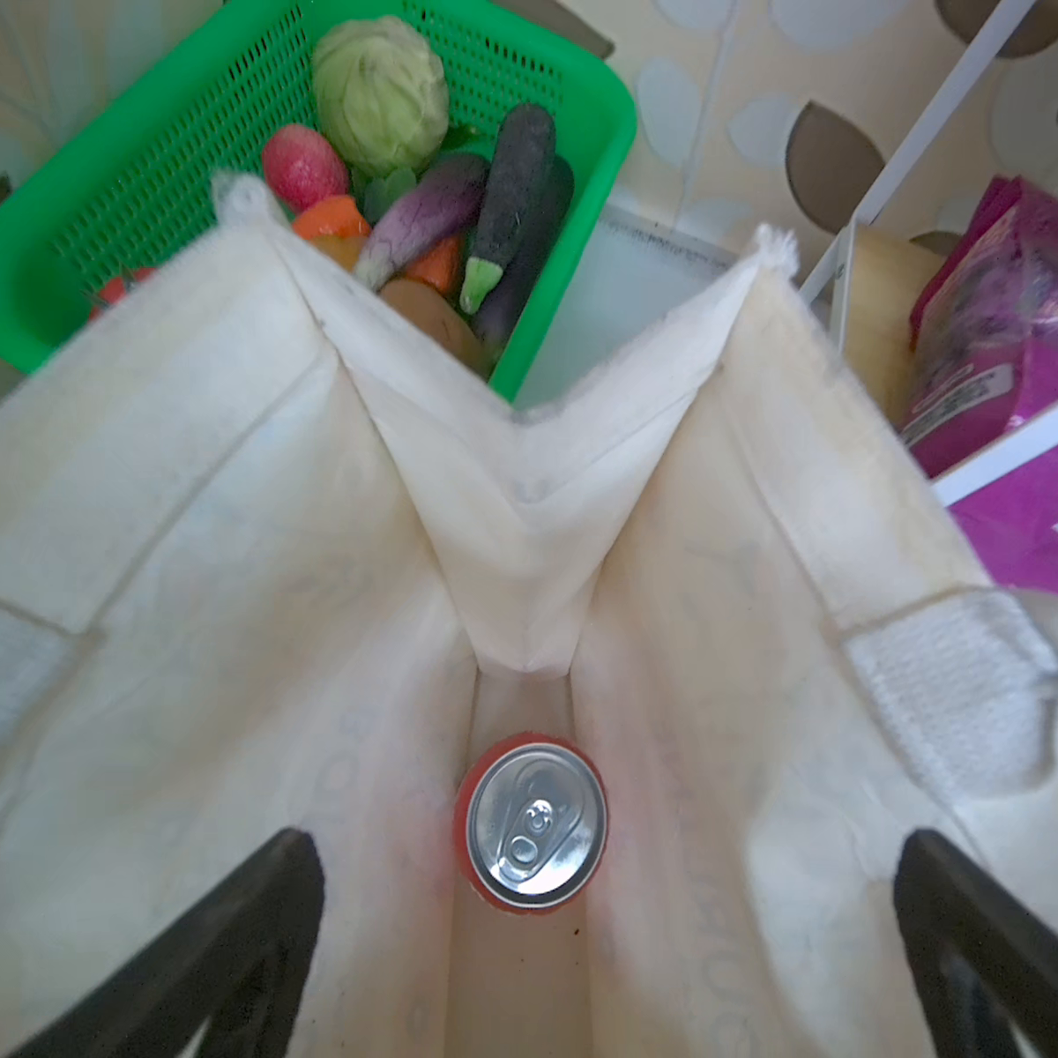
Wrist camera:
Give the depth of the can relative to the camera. 23.3 cm.
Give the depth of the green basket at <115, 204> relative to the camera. 33.0 cm.
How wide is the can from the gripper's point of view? 5.9 cm.
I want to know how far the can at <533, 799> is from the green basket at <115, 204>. 37.9 cm.
